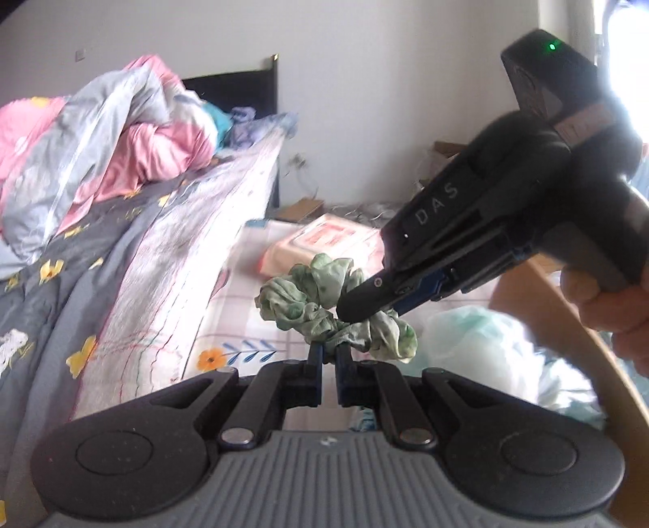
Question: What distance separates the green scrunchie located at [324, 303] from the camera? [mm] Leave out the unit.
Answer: 154

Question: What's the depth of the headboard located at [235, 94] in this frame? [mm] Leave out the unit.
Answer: 1481

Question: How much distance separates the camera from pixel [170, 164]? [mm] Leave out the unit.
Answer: 815

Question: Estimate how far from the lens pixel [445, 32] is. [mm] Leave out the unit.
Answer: 1343

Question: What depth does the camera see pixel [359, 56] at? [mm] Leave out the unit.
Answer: 1460

